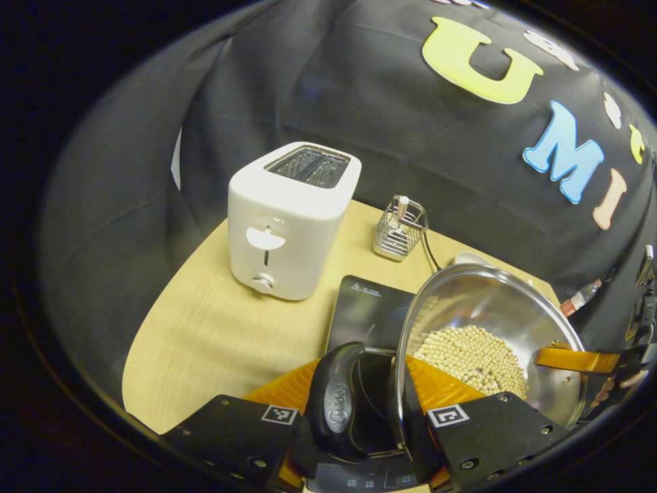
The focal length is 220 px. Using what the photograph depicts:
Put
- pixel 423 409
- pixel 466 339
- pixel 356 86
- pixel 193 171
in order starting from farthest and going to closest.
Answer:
pixel 193 171 > pixel 356 86 > pixel 466 339 > pixel 423 409

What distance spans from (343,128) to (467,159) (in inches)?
12.20

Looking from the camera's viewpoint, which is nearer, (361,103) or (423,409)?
(423,409)

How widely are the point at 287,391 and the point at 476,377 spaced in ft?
0.65

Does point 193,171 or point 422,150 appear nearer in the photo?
point 422,150

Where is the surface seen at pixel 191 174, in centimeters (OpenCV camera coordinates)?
(-46.4, -26.5, 58.3)

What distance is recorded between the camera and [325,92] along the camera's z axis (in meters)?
0.37

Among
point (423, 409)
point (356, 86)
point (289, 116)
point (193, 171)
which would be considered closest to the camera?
point (423, 409)

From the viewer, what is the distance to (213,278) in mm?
293

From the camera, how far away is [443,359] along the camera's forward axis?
16.5 centimetres

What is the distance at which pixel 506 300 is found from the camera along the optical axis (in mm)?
203

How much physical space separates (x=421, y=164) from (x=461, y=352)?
1.522 ft

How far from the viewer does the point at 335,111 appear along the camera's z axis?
40.6 centimetres

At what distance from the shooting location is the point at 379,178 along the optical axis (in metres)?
0.51

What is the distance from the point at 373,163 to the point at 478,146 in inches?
10.25

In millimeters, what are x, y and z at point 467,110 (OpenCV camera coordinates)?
(272, -331, 301)

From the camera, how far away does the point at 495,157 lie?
1.169 feet

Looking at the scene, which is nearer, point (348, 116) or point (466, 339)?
point (466, 339)

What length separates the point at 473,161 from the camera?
40.5cm

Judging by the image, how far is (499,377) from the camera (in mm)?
144

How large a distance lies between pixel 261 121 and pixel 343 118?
8.17 inches

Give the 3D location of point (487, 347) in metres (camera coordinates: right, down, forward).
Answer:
(0.182, 0.139, 0.181)

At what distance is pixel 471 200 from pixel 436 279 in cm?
45.9
